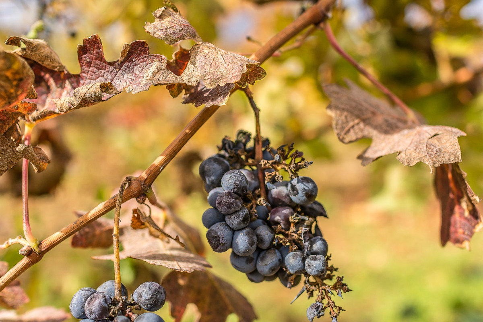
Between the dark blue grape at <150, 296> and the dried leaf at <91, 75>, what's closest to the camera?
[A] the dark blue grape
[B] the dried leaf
A
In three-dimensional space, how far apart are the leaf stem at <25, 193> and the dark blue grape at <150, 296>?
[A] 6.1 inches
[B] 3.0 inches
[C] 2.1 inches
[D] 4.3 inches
B
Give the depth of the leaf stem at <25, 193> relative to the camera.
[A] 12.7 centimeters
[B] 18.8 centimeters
B
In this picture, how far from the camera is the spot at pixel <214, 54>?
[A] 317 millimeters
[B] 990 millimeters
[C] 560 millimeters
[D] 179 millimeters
D
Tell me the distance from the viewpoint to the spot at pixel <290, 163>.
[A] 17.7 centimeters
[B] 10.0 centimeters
A
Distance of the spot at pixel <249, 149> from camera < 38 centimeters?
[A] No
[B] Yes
B
